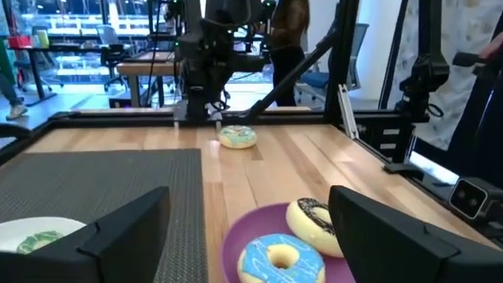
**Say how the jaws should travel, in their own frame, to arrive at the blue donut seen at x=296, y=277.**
right by 5.2 cm, down by 13.5 cm, forward by 10.4 cm

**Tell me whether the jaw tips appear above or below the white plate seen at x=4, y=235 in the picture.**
above

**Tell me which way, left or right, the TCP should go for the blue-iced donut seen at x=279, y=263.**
right

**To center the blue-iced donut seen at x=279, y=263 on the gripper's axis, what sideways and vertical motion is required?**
right by 4.3 cm, down by 14.7 cm

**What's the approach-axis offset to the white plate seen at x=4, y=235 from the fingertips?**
around 17.3 cm

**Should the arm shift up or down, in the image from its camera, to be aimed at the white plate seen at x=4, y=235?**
down

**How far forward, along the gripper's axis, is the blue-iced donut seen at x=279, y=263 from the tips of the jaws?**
around 13.4 cm

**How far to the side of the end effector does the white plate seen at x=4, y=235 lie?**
left by 26.0 cm

